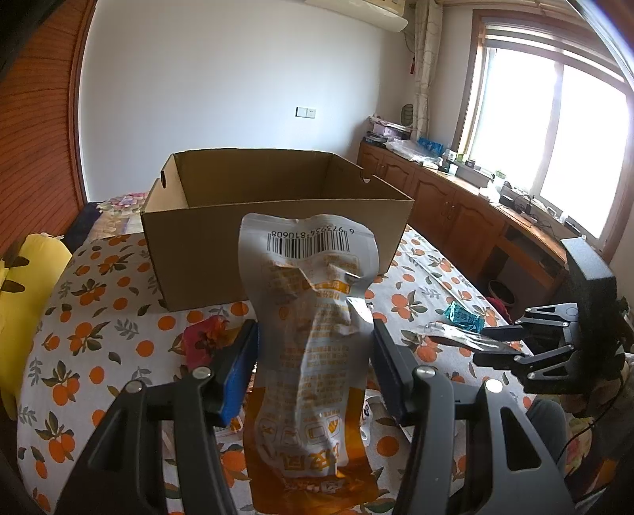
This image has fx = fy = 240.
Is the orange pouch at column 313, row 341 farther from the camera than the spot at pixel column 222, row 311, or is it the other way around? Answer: The spot at pixel column 222, row 311.
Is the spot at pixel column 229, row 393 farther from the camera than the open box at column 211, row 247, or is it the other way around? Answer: The open box at column 211, row 247.
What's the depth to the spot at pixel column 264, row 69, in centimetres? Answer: 142.3 centimetres.
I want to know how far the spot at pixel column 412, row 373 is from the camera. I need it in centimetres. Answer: 7.6 centimetres.
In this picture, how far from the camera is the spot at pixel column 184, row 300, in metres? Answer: 0.236 metres.
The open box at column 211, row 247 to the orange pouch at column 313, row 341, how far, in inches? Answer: 6.1 inches.
